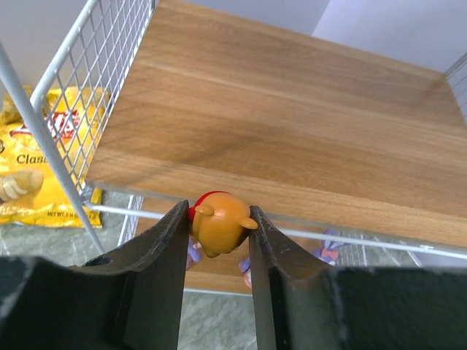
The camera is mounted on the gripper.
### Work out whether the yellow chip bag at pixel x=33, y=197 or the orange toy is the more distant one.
The yellow chip bag.

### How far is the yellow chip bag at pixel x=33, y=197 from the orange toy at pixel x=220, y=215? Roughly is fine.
340 mm.

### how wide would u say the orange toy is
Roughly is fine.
27 mm.

